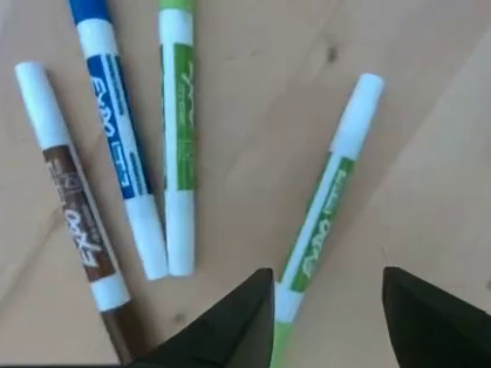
Only counting the approach direction, the green-and-white marker at pixel x=181, y=165 is forward of the fingertip plane by 2.6 centimeters.
To touch the blue marker at pixel x=91, y=18, the robot must shift its gripper 7.2 centimeters left, 7.3 centimeters up and 3.6 centimeters forward.
Measured left/right from the fingertips, the green-and-white marker at pixel x=181, y=165 sits 4.6 centimeters left.
In the wrist camera image, pointing straight at the green-and-white marker at pixel x=181, y=165 requires the gripper to move up.
